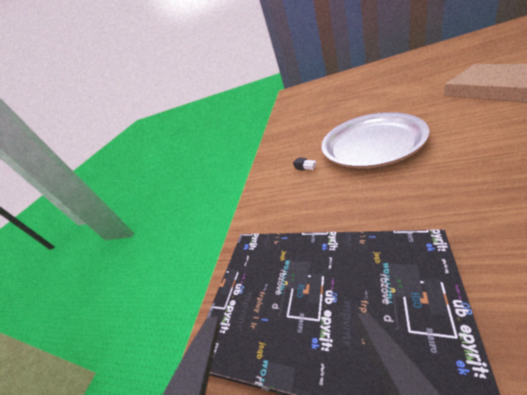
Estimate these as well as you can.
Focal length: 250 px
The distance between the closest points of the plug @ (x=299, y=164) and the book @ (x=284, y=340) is 12.2 cm.
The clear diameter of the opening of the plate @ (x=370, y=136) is 12.4 cm.
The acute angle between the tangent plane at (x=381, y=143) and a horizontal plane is 0°.
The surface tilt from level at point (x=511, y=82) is 2°.
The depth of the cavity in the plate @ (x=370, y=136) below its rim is 1.2 cm.
